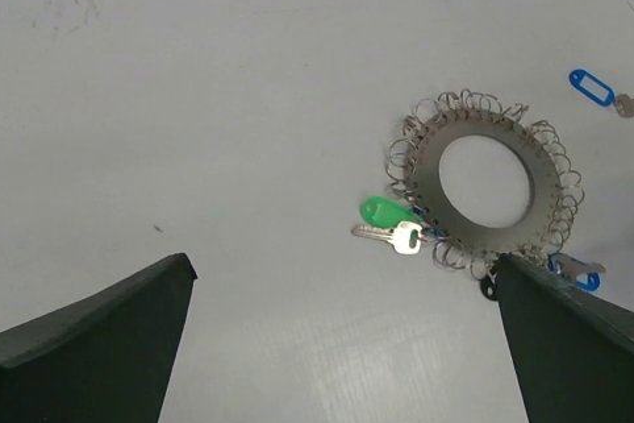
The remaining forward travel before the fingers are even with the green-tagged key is 6 in.
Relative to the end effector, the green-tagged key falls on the right.
